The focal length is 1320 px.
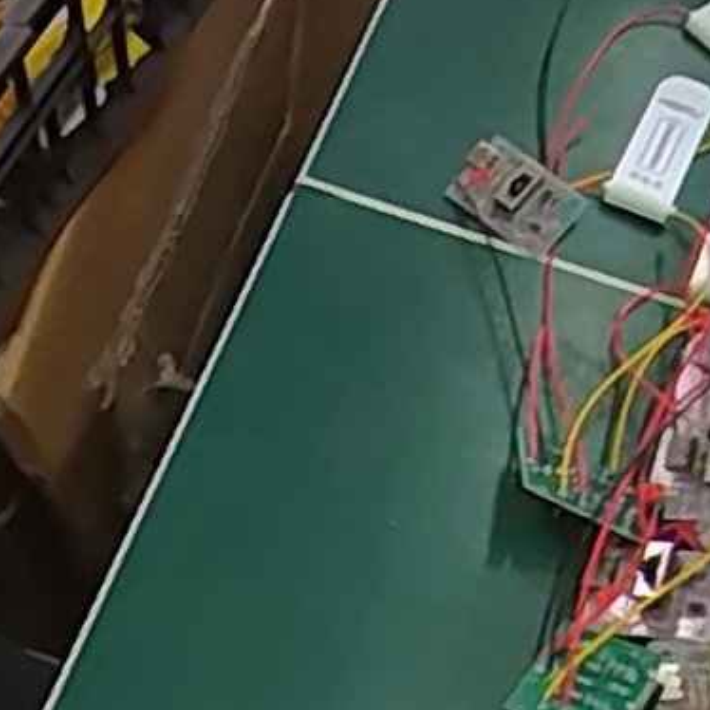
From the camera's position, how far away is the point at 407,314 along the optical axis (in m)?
0.379

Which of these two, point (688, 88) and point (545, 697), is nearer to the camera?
point (545, 697)

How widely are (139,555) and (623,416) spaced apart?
0.134m

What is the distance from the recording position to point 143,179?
0.655m

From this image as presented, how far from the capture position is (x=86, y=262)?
64.1 centimetres

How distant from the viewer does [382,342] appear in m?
0.375

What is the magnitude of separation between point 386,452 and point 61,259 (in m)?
0.326

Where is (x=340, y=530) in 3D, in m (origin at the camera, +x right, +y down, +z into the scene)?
(-0.004, 0.047, 0.354)

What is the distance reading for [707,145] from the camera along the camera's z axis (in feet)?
1.352

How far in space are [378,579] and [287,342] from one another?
7.4 centimetres

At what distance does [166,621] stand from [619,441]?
128mm

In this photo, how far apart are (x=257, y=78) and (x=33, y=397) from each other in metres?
0.221

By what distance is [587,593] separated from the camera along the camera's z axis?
322 millimetres

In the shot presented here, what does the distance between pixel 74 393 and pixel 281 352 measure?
26.9cm

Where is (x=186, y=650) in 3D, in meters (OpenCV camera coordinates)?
(-0.041, 0.073, 0.333)

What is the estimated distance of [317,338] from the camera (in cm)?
37.7

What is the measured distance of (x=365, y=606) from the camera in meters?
0.341

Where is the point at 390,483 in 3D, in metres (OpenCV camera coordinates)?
(0.010, 0.035, 0.358)

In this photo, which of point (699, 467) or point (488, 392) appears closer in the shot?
point (699, 467)

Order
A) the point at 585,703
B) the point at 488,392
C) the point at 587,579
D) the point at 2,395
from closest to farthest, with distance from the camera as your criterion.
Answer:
the point at 585,703 < the point at 587,579 < the point at 488,392 < the point at 2,395

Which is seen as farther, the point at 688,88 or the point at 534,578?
the point at 688,88

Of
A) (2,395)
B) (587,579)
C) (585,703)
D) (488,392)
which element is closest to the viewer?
(585,703)

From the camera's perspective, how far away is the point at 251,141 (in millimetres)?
727
